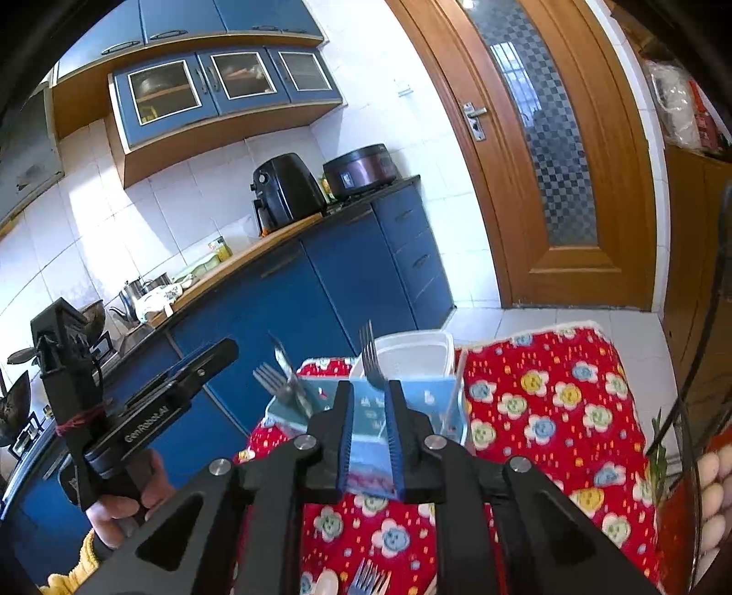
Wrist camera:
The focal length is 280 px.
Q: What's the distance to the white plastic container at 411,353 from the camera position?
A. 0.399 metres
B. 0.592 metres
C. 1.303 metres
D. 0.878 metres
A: A.
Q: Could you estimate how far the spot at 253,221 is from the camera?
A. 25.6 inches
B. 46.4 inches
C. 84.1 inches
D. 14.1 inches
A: B.
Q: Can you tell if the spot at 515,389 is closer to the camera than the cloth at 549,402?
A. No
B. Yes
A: A.
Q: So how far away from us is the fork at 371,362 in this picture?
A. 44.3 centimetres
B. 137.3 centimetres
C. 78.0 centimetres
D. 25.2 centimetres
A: D.
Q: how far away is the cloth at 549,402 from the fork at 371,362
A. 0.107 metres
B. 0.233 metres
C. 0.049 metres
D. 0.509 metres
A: B.
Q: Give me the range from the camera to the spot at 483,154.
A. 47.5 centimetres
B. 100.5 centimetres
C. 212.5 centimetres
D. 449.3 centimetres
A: B.
